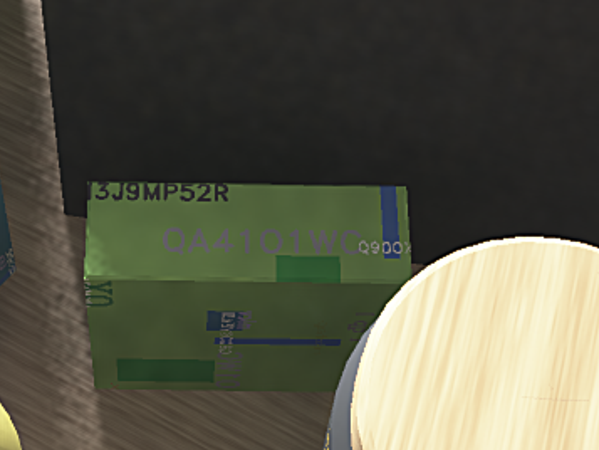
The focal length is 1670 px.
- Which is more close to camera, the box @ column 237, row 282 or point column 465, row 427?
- Point column 465, row 427
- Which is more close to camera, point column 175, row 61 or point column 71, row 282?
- Point column 175, row 61
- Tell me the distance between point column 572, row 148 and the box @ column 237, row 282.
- 9.2cm
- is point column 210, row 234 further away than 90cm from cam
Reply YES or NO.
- NO
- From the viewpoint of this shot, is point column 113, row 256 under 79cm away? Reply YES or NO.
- YES
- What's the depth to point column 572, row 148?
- 42.8cm
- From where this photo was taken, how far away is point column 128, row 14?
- 39.7cm
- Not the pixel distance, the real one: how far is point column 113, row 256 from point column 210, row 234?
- 2.5cm
